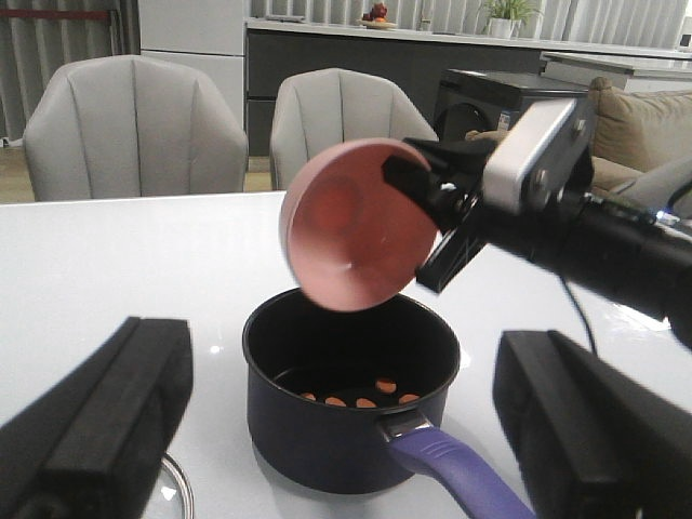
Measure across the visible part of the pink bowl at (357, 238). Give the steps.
Actual size ≈ 12.5 cm
Edges: (348, 142), (366, 307)
Apparent size = √((366 - 348)² + (307 - 142)²) = 166 px
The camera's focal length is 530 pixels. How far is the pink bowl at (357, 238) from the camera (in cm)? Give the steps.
Depth = focal length × actual size / apparent size = 530 × 12.5 / 166 = 39.9 cm
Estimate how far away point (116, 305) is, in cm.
58.6
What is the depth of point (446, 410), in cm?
47.5
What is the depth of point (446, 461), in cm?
30.5
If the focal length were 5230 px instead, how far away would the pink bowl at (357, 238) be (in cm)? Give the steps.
Depth = focal length × actual size / apparent size = 5230 × 12.5 / 166 = 393.8 cm
